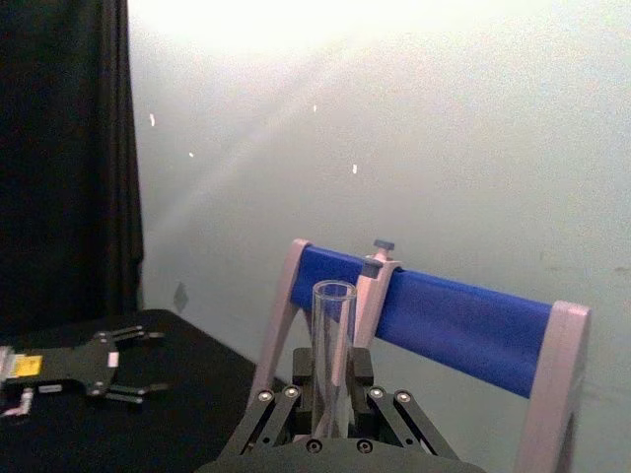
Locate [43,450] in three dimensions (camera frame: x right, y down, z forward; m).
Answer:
(-0.323, 0.257, 0.462)

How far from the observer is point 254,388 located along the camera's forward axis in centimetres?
45.7

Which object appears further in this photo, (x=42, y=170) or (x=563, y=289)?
(x=42, y=170)

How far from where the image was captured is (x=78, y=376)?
392 millimetres

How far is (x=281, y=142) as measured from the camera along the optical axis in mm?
616

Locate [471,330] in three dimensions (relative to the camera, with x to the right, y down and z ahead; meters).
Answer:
(0.126, 0.075, 0.307)

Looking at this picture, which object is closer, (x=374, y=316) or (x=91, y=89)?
(x=374, y=316)

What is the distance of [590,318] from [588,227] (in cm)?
11.8

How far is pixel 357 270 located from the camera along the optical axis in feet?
1.287

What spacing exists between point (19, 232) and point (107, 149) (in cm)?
27.1

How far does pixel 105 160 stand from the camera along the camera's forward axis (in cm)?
95.5

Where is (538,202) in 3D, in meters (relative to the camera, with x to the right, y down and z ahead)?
(0.218, -0.033, 0.372)

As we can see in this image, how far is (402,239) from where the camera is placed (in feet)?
1.575

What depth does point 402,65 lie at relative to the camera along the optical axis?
18.06 inches

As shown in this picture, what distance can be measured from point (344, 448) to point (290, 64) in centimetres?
58.2

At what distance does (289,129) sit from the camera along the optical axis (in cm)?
60.1

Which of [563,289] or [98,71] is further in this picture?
[98,71]

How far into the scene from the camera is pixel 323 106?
0.549 meters

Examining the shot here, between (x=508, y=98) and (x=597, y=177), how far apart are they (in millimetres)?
112

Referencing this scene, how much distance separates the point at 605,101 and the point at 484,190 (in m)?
0.124

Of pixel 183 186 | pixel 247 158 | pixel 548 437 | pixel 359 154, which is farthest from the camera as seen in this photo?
pixel 183 186

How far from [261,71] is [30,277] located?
725 millimetres

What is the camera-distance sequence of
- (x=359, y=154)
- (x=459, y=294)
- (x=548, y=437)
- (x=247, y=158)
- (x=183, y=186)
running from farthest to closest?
1. (x=183, y=186)
2. (x=247, y=158)
3. (x=359, y=154)
4. (x=459, y=294)
5. (x=548, y=437)
